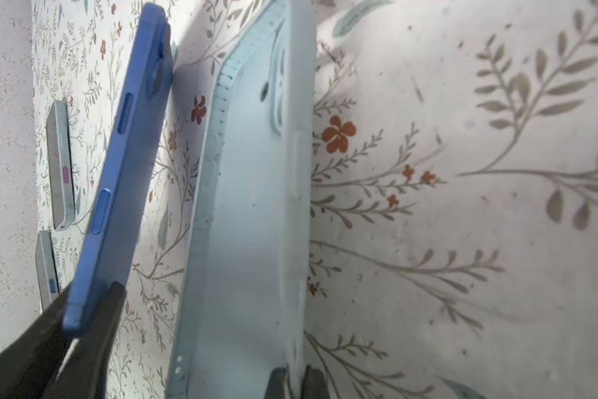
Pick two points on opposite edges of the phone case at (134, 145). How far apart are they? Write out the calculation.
True size ≈ 13.4 cm
Opposite edges: (89, 322), (166, 21)
Apparent size = √((166 − 89)² + (322 − 21)²) = 311 px
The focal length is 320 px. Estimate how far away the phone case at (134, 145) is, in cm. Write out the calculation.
Distance = focal length × true size / apparent size = 320 × 13.4 / 311 = 13.8 cm
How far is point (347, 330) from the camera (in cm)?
12.0
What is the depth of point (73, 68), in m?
0.391
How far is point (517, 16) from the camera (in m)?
0.082
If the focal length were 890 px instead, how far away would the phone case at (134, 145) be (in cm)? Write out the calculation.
Distance = focal length × true size / apparent size = 890 × 13.4 / 311 = 38.3 cm
